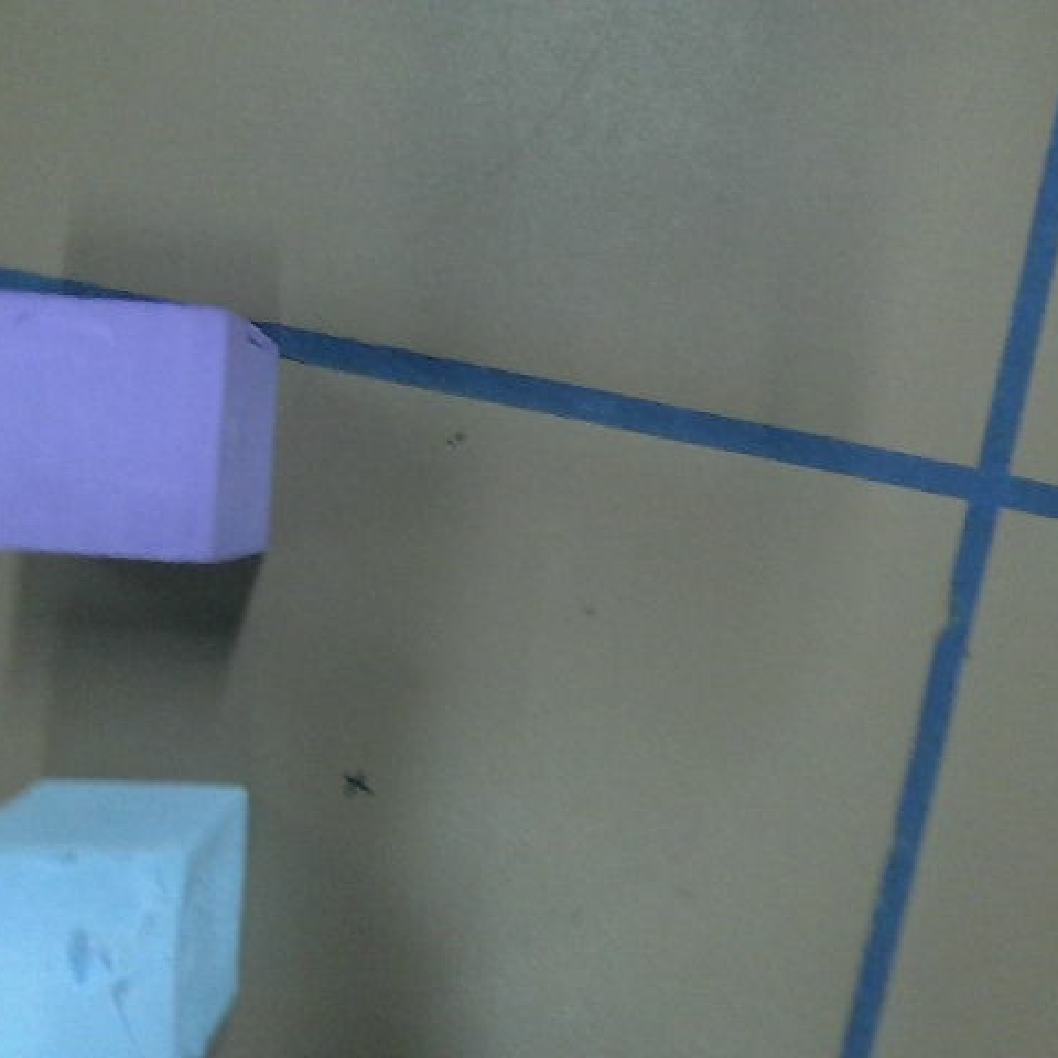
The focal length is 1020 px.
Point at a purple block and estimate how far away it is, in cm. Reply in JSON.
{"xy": [115, 435], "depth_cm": 23.7}
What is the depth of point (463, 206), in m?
0.297
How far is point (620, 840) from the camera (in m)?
0.308
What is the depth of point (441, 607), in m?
0.302
